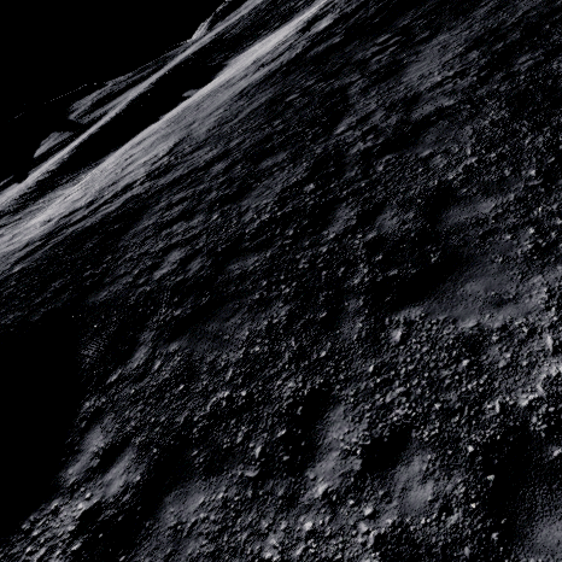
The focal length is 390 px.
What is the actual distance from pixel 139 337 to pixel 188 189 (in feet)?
18.1

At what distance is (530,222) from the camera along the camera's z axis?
5.51 m

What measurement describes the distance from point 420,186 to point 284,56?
14680 millimetres

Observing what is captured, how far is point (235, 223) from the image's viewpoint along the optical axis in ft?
29.3

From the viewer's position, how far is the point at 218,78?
25516mm

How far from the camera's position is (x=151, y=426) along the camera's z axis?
19.9 feet

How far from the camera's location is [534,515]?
3579mm

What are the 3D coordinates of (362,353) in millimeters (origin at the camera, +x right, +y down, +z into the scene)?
(1083, 956, 5318)

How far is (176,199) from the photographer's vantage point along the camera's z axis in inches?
452

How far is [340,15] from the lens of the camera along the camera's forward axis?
1850cm

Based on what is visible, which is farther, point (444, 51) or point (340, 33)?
point (340, 33)

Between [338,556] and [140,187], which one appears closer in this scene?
[338,556]

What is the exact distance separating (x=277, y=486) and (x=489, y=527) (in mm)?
2144

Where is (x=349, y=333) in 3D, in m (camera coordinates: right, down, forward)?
(0.96, 0.72, 5.62)

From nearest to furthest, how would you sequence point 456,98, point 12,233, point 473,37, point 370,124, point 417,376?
point 417,376 < point 456,98 < point 370,124 < point 473,37 < point 12,233

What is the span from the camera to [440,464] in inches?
162

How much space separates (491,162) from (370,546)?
6026 mm

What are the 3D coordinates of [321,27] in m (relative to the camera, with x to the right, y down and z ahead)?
(2.04, -12.92, 18.68)

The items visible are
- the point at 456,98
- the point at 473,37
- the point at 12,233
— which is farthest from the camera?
the point at 12,233

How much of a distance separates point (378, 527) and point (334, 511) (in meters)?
0.46

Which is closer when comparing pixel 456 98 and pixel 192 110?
pixel 456 98

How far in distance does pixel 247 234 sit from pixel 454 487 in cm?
585

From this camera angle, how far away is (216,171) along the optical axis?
459 inches
